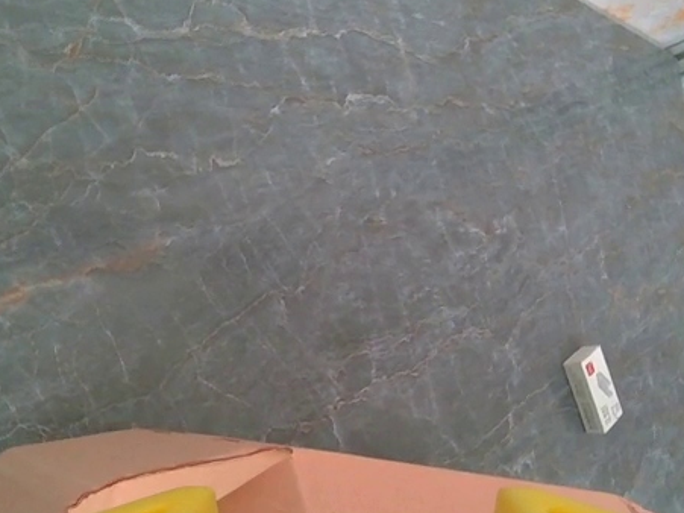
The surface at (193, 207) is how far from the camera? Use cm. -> It's about 26.6 cm away.
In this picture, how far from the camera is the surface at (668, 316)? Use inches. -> The camera is 20.9 in from the surface at (668, 316).
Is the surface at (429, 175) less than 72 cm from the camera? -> yes
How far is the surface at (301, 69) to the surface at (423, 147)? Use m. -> I get 0.092 m.
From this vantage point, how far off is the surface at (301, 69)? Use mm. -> It's 319 mm away.
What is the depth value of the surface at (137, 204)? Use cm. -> Looks like 25.0 cm.
